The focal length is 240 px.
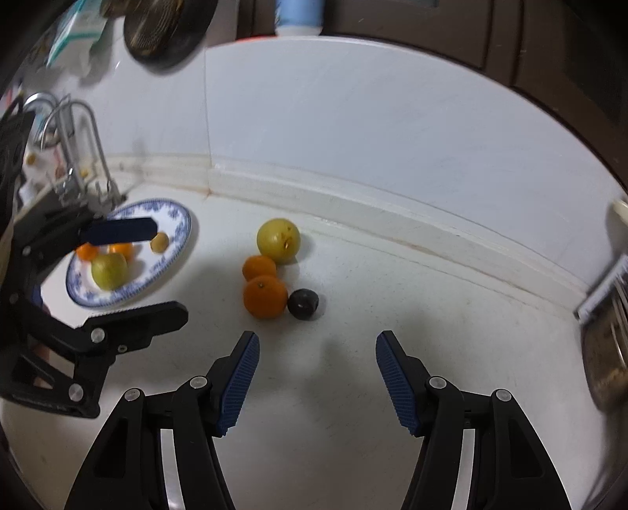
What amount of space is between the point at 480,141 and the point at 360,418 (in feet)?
1.00

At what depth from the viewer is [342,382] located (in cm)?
18.7

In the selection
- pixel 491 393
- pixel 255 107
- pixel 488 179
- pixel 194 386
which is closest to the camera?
pixel 194 386

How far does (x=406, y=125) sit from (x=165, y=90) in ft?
1.24

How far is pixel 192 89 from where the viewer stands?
0.823ft

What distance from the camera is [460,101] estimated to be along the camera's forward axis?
176mm

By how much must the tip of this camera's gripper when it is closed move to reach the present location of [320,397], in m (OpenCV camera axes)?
(0.001, 0.066, 0.047)

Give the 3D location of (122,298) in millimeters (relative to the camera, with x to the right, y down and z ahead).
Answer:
(-210, 31, 197)

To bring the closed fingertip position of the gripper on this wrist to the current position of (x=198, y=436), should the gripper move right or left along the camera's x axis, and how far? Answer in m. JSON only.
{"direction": "left", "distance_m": 0.033}

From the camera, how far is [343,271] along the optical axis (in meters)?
0.27

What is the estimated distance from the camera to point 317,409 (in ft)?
0.55

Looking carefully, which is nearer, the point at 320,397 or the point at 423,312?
the point at 320,397

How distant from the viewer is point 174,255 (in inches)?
9.71

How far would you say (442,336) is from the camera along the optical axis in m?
0.22

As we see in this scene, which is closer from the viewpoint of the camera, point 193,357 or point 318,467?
point 318,467

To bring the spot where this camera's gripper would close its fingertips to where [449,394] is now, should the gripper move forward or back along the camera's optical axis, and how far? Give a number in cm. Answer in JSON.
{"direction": "back", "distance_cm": 6.3}

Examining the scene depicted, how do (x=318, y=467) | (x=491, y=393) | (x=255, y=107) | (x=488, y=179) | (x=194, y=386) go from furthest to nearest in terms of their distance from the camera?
(x=255, y=107)
(x=488, y=179)
(x=491, y=393)
(x=318, y=467)
(x=194, y=386)

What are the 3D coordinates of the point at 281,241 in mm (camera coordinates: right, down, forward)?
(-36, -29, 241)

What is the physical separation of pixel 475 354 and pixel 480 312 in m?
0.06

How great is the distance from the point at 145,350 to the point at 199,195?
10.99 inches

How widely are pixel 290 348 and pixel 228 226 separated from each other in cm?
19.3

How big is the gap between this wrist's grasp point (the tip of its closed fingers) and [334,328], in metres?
0.10

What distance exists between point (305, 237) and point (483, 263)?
0.25 metres

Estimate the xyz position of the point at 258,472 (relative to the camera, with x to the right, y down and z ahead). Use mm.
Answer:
(-44, 149, 127)

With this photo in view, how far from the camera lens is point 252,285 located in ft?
0.68

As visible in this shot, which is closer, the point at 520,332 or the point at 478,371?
the point at 478,371

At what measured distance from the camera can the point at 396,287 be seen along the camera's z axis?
0.26m
